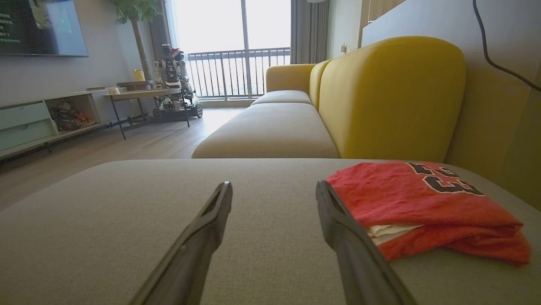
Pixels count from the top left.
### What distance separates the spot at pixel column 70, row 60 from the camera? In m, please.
roughly 2.458 meters

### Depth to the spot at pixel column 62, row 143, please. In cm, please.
roughly 231.4 centimeters

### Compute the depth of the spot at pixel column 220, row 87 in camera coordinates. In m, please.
roughly 4.257 meters

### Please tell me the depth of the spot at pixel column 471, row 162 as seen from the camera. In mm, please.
roughly 555 millimeters

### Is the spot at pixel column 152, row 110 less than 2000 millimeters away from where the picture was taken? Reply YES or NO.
NO

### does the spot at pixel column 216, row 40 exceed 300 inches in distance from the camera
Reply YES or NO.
NO

